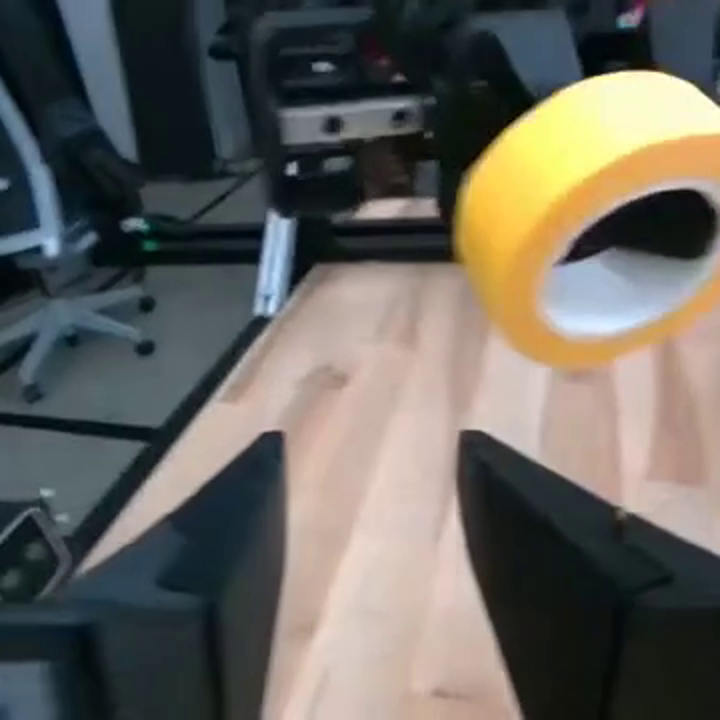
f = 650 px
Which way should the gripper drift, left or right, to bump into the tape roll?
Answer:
Right.
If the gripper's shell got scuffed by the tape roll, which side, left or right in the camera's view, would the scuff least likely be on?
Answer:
Left.
